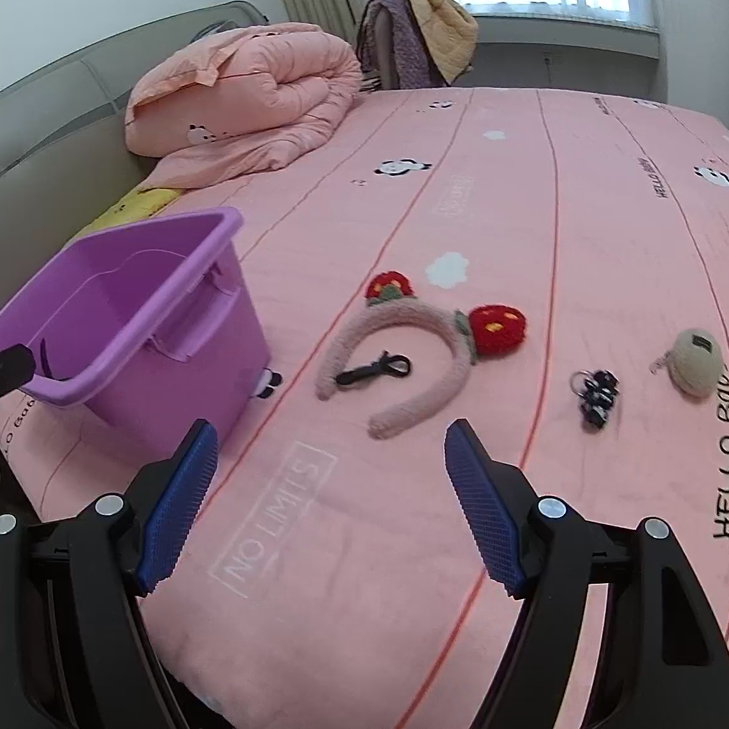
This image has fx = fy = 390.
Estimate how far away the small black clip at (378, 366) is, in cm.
40.6
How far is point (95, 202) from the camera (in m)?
1.074
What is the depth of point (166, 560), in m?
0.071
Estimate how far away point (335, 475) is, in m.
0.335
